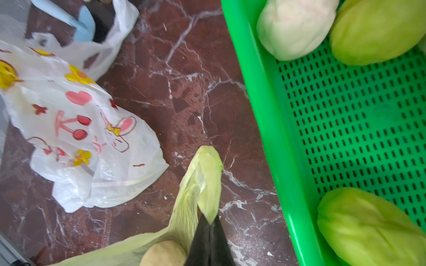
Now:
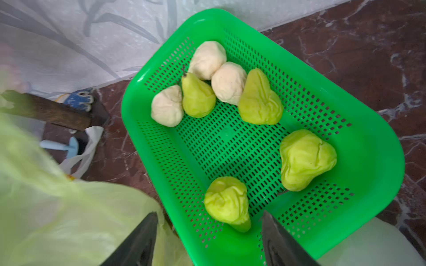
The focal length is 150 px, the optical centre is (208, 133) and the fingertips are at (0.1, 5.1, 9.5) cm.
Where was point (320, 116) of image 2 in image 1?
out of view
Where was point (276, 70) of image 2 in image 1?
out of view
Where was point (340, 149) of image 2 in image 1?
out of view
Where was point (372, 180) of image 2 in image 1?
out of view
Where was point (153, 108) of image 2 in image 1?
[283, 4]
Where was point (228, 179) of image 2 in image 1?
[384, 204]
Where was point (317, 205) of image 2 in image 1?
out of view
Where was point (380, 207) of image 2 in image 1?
out of view
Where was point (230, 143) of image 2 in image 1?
[382, 135]
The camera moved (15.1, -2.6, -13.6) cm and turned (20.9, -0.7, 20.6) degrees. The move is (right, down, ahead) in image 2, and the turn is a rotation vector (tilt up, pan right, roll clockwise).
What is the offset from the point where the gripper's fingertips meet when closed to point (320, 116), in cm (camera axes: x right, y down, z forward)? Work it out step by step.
Match in image 1: out of view, so can't triangulate
Depth ~ 21.7 cm
Right of the camera ~ 16.3 cm
Down from the camera ~ -2.3 cm
Offset = (right, down, depth) - fingertips = (16.3, -2.3, 21.7) - (0.1, 5.1, 9.5) = (16.2, -7.4, 12.2) cm
Between the fingers? no
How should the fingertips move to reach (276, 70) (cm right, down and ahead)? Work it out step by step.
Match in image 1: out of view, so can't triangulate
Depth ~ 22.9 cm
Right of the camera ~ 10.5 cm
Down from the camera ~ -9.1 cm
Offset = (right, down, depth) - fingertips = (10.5, -9.1, 22.9) - (0.1, 5.1, 9.5) = (10.4, -14.2, 13.4) cm
Between the fingers? no
